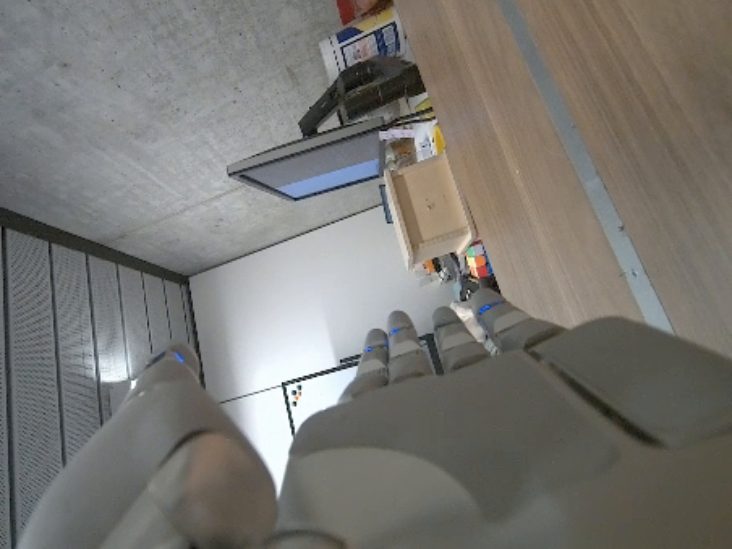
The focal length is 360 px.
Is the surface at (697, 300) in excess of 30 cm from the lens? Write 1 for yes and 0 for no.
0
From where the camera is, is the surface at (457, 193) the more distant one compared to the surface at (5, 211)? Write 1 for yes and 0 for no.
0
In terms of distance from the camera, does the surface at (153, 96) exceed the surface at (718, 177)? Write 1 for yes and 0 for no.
1
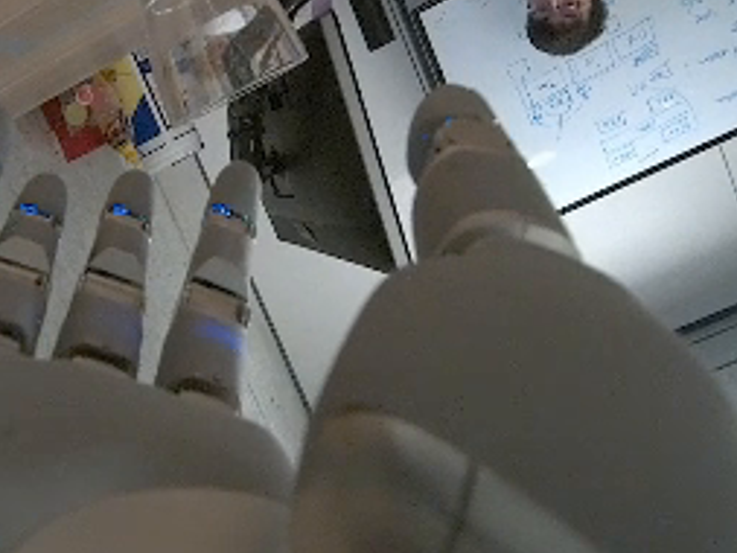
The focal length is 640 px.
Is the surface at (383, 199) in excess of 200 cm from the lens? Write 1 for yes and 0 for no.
0
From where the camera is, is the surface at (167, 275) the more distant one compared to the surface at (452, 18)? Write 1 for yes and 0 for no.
0
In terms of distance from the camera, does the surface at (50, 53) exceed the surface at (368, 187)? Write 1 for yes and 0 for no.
0
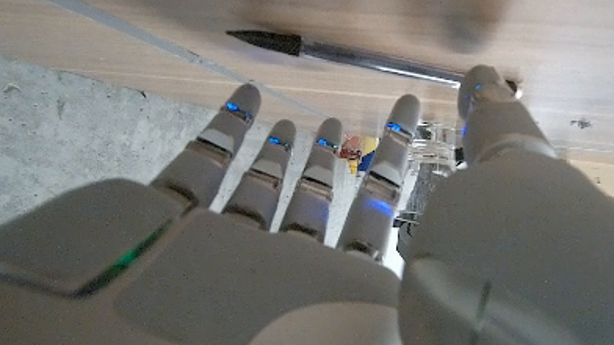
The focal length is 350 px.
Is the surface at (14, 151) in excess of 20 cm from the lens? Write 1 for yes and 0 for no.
1
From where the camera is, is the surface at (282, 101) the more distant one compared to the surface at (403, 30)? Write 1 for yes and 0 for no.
1
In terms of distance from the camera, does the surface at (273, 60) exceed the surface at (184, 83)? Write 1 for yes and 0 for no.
0
